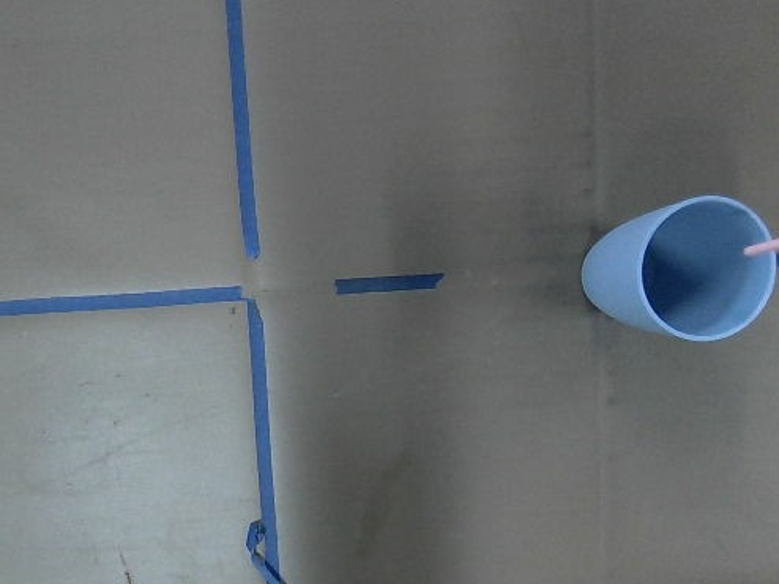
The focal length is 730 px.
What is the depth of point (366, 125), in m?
0.49
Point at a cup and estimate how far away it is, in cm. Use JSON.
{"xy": [672, 273], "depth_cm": 48.4}
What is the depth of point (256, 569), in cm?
51.9
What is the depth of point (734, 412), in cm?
51.5
